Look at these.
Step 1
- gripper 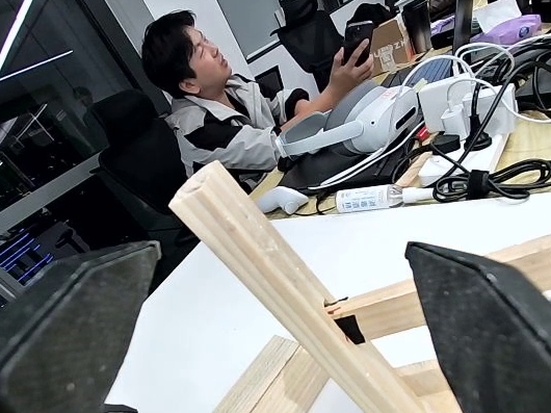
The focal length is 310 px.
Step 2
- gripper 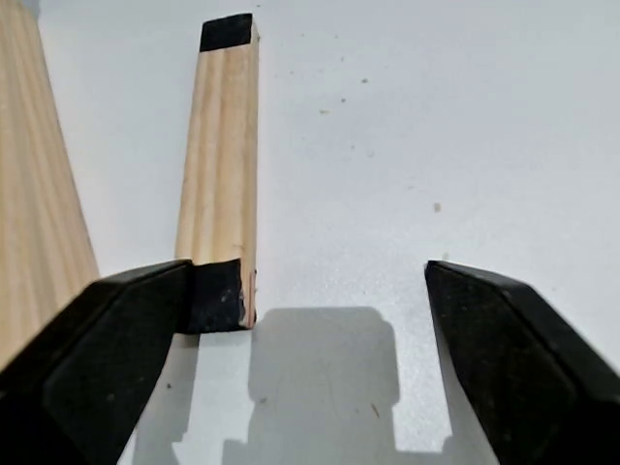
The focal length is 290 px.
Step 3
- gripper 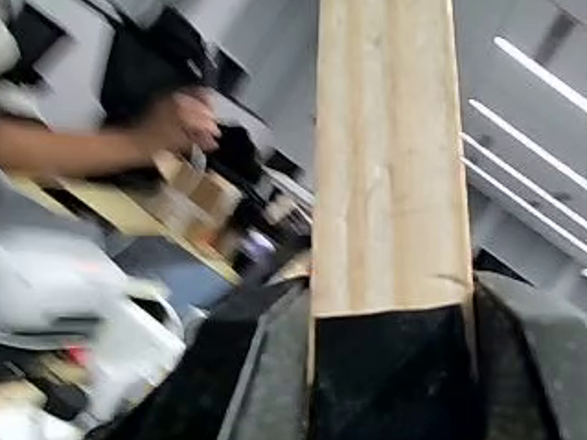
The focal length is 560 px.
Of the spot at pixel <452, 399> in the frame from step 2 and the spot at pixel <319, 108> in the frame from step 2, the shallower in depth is the spot at pixel <452, 399> in the frame from step 2.
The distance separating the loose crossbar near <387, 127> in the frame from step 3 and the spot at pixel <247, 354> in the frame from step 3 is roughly 64mm.
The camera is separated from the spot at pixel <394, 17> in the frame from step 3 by 128mm.
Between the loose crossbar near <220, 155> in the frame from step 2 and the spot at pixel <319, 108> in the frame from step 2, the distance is 46mm.
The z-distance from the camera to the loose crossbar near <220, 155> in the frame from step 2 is 109mm.
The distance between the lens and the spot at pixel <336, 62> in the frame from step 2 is 128mm.
